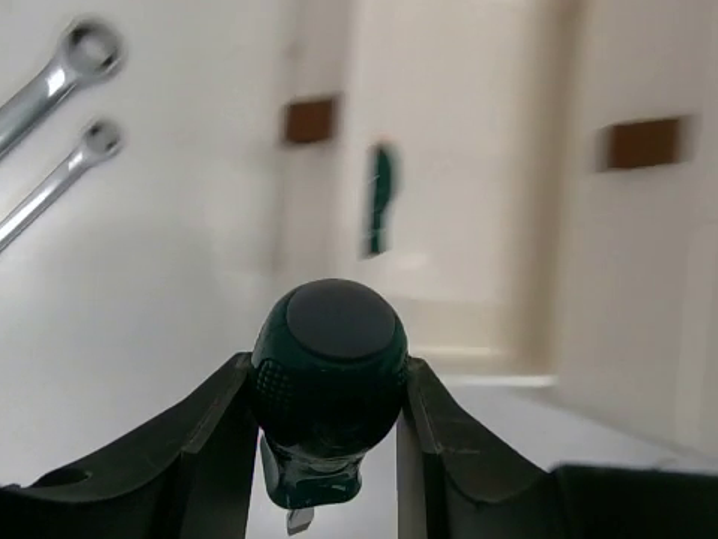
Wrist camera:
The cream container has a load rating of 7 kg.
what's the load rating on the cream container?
It's rated for 7 kg.
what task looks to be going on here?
The gripper is holding a green-handled tool near an open cream container, so it looks like tools are being picked up or put away.
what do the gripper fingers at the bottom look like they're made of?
They look like black plastic or rubber.
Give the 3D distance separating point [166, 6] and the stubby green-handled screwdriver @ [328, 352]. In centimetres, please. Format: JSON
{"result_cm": 31.7}
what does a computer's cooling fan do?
It moves air over hot parts so they don't overheat.
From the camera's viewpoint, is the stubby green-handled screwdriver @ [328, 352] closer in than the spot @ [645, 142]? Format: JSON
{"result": true}
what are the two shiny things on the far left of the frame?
They're two wrenches with their ring ends in view.
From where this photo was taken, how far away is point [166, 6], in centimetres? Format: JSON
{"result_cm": 35.7}
